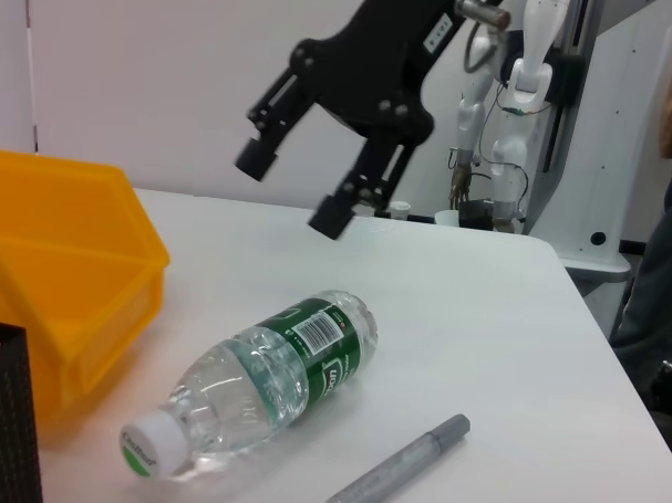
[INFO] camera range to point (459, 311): 57.1 cm
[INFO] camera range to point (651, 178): 267.9 cm
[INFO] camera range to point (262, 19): 72.1 cm
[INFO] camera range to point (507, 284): 63.2 cm
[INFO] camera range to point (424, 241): 71.4 cm
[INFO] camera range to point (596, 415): 45.1 cm
